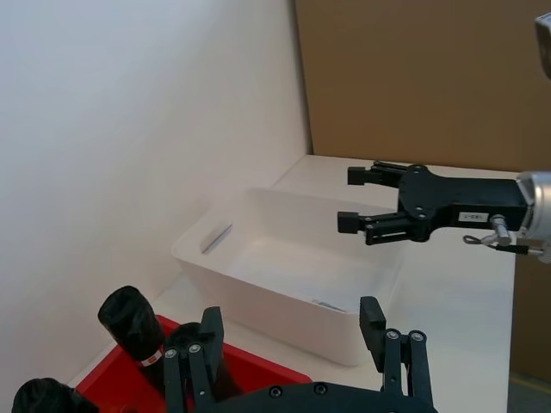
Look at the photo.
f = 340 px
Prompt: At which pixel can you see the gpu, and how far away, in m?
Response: I can't tell, because I don't see any gpu.

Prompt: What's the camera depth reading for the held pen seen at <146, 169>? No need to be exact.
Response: This photo doesn't show any held pen.

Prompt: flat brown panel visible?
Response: Yes.

